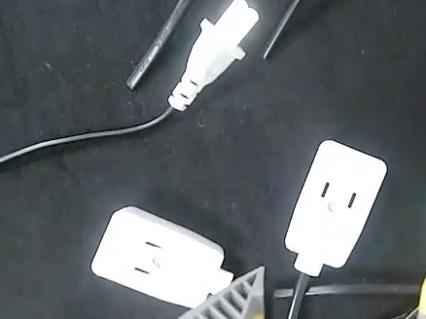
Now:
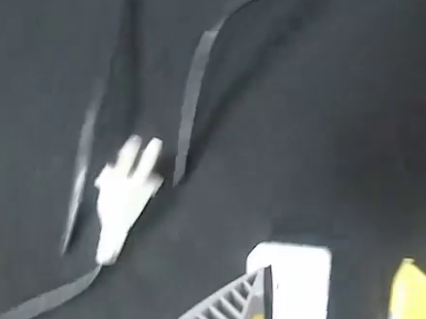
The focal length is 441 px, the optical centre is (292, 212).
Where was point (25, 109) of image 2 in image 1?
out of view
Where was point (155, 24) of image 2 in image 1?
out of view
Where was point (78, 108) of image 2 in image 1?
out of view
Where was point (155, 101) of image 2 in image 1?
out of view
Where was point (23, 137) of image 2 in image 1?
out of view
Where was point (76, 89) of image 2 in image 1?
out of view
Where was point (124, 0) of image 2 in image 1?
out of view
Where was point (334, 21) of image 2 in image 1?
out of view
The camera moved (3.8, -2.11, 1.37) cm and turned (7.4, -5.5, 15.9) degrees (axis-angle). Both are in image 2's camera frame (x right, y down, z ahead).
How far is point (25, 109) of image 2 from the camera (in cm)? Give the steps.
Match in image 1: out of view, so can't triangulate
Estimated depth ≈ 19.8 cm
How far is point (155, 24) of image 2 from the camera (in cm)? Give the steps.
Match in image 1: out of view, so can't triangulate
Estimated depth ≈ 19.3 cm
